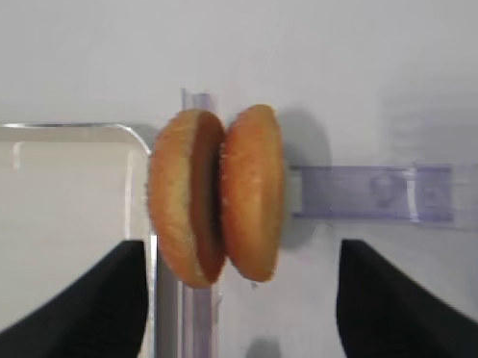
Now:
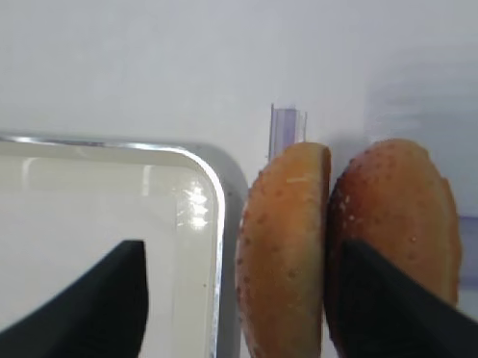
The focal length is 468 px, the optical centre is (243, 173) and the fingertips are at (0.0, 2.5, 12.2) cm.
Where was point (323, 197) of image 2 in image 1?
[195, 139]
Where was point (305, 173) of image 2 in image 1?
[185, 124]
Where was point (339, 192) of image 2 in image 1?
[221, 144]
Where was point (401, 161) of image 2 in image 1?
[252, 117]
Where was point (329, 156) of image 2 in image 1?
[217, 121]
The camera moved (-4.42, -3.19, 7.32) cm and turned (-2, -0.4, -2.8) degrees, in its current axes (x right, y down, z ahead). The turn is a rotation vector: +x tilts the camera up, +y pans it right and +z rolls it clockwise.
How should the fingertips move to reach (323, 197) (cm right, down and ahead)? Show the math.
In image 1: (195, 139)
Lens distortion: small
Without the rotation = (195, 139) rotated by (2, 0.4, 2.8) degrees = (200, 120)
Shift in x = 200 - 323 = -123 px
Pixels from centre = 200 - 243 = -43 px
Depth = (focal length * move right - pixels from centre * move ahead) / shift = (468 * (-4.42) - (-43) * 7.32) / (-123) = (-2068.56 - (-314.76)) / (-123) = -1753.8 / (-123) = 14.3 cm
Right of the camera = (x - centre x) * depth / focal length = (323 - 243) * 14.3 / 468 = 2.4 cm
Down from the camera = (y - centre y) * depth / focal length = (197 - 173) * 14.3 / 468 = 0.7 cm
Offset = (right, down, depth) - fingertips = (2.4, 0.7, 14.3) - (0.0, 2.5, 12.2) = (2.4, -1.8, 2.1) cm
Between the fingers? no
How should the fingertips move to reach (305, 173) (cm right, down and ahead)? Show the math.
In image 1: (185, 124)
Lens distortion: small
Without the rotation = (185, 124) rotated by (2, 0.4, 2.8) degrees = (191, 105)
Shift in x = 191 - 305 = -114 px
Pixels from centre = 191 - 243 = -52 px
Depth = (focal length * move right - pixels from centre * move ahead) / shift = (468 * (-4.42) - (-52) * 7.32) / (-114) = (-2068.56 - (-380.64)) / (-114) = -1687.92 / (-114) = 14.8 cm
Right of the camera = (x - centre x) * depth / focal length = (305 - 243) * 14.8 / 468 = 2.0 cm
Down from the camera = (y - centre y) * depth / focal length = (173 - 173) * 14.8 / 468 = 0.0 cm
Offset = (right, down, depth) - fingertips = (2.0, 0.0, 14.8) - (0.0, 2.5, 12.2) = (2.0, -2.5, 2.6) cm
Between the fingers? no
